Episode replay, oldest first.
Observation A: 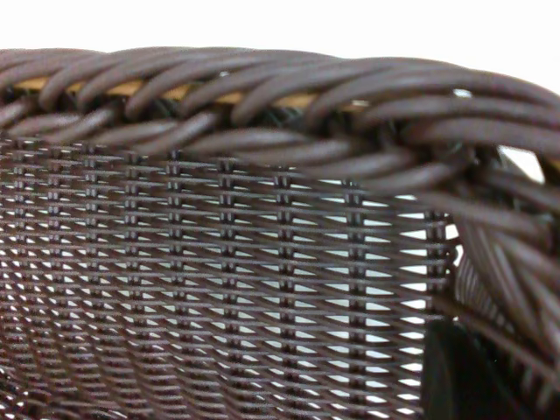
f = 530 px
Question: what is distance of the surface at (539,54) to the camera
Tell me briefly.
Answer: 9 in, roughly.

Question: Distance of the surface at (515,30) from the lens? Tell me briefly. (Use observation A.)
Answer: Close to 10 in.

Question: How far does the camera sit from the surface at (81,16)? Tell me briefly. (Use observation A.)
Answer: The surface at (81,16) sits about 13 in away.

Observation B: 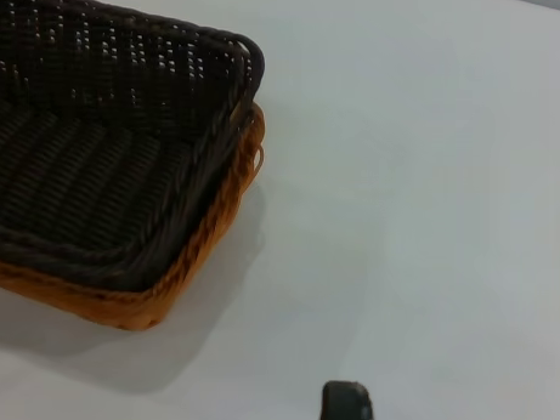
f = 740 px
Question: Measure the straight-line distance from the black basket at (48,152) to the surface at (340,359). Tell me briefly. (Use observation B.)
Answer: It comes to 11 in.

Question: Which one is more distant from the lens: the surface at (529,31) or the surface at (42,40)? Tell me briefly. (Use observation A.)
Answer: The surface at (42,40), it's more distant.

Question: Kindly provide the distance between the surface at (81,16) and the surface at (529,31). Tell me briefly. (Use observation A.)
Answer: About 10 in, straight-line.

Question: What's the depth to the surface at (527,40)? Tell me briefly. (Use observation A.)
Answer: It's 9 in away.

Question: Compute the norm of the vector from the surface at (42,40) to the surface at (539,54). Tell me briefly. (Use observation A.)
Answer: That's roughly 11 in.

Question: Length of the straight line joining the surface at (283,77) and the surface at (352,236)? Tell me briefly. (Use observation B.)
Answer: ~7 in

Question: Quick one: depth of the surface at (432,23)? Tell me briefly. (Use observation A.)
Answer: 10 in.

